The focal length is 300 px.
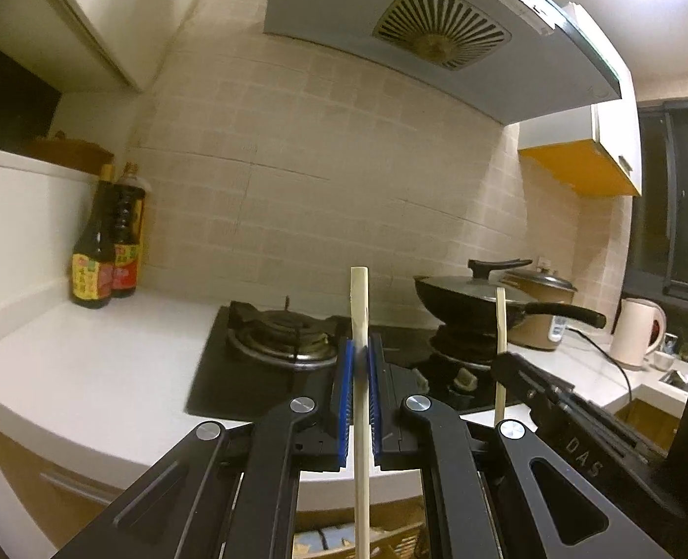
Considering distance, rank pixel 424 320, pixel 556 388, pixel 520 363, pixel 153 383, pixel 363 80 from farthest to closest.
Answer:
pixel 424 320
pixel 363 80
pixel 153 383
pixel 520 363
pixel 556 388

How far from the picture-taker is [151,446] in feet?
0.670

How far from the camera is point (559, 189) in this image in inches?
40.76

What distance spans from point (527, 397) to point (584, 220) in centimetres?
146.2

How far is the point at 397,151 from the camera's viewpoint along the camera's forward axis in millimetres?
805

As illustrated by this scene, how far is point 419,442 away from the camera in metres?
0.070

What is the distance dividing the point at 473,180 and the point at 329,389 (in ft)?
3.206

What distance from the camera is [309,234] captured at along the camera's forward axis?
0.779 m

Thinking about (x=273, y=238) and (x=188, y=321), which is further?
(x=273, y=238)

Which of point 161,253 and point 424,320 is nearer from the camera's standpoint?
point 161,253

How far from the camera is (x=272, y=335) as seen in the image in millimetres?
491

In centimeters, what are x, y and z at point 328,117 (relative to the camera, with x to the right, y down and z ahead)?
(-4.7, -43.6, 73.4)

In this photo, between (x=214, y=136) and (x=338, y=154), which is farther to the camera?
(x=338, y=154)

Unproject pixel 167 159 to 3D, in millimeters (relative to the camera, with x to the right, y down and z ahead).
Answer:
(-457, -302, 636)

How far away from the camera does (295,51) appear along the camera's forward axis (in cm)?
66.6

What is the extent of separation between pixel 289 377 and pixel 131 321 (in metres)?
0.314

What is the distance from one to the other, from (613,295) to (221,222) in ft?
5.296

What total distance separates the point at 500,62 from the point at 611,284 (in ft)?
3.627

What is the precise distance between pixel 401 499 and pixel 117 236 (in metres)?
0.672

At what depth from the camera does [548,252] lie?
1.061 m

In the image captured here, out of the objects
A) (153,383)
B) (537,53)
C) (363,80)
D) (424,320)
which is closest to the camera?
(153,383)

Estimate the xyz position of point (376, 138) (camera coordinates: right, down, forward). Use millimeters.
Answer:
(87, -397, 781)

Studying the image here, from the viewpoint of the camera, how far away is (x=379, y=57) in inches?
27.96
